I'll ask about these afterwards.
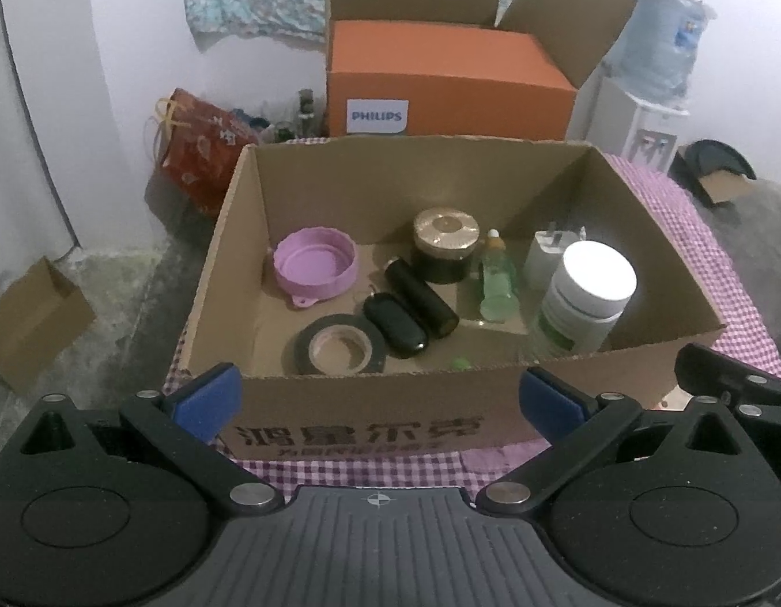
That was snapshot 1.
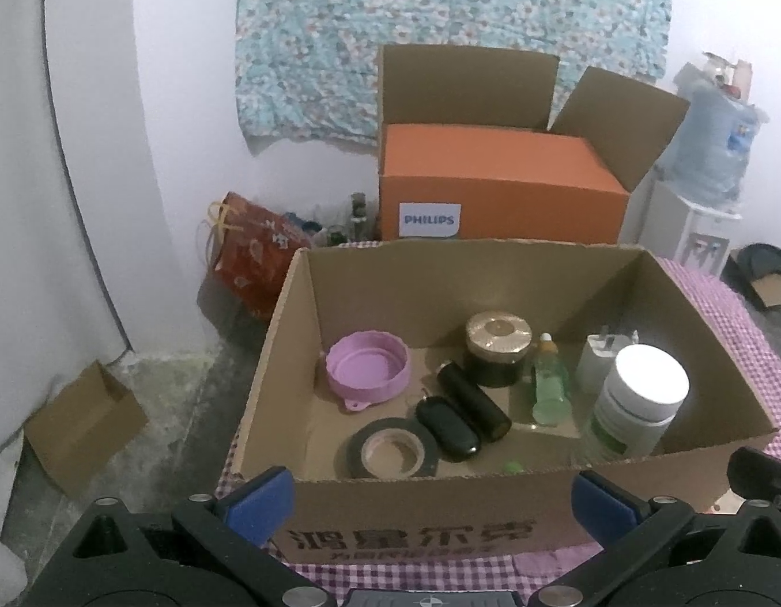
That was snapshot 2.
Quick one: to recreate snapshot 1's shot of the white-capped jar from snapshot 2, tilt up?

no

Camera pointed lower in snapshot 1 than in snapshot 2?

yes

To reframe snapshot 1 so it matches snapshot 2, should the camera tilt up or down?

up

